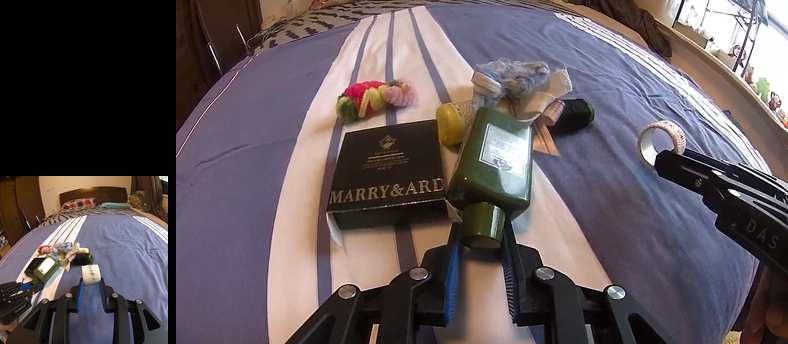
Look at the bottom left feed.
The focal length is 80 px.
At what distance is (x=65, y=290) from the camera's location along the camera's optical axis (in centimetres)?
15.5

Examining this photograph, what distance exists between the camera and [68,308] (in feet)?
0.213

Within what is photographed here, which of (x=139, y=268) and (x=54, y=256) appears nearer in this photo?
(x=139, y=268)

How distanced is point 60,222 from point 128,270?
73.3 centimetres

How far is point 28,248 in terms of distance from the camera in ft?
1.245

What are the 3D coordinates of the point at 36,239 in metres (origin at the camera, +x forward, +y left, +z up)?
(0.466, 0.334, 0.139)

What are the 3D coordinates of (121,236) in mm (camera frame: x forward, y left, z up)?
(289, -153, 96)

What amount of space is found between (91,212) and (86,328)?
3.474ft

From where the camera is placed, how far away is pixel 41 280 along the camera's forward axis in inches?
6.39

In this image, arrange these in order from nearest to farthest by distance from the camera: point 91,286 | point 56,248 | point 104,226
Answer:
point 91,286, point 56,248, point 104,226

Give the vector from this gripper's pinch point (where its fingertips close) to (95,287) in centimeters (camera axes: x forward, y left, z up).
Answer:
(1.6, -1.0, -1.5)

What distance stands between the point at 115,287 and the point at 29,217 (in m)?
1.838

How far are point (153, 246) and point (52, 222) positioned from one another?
100.2 centimetres

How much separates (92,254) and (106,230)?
19.3cm

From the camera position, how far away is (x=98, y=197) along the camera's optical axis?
1239 millimetres

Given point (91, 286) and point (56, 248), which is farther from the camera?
point (56, 248)

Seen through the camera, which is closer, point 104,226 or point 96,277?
point 96,277

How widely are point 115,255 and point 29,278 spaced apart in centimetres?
26.7

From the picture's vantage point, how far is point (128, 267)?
16.6 cm

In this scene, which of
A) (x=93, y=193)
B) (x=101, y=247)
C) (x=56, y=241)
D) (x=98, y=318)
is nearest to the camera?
(x=98, y=318)

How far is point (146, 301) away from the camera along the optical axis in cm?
9.5

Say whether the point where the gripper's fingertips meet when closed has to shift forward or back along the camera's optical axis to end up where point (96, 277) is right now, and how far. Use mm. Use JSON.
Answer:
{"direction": "back", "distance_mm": 20}

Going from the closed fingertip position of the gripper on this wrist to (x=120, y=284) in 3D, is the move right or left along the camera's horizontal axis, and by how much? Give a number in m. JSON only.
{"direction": "right", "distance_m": 0.059}

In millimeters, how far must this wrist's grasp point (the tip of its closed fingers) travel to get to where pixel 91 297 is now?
30

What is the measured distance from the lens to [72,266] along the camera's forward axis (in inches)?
8.05

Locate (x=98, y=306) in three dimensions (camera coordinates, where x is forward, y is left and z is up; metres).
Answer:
(0.117, -0.022, -0.079)

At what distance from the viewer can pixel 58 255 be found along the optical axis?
0.207m
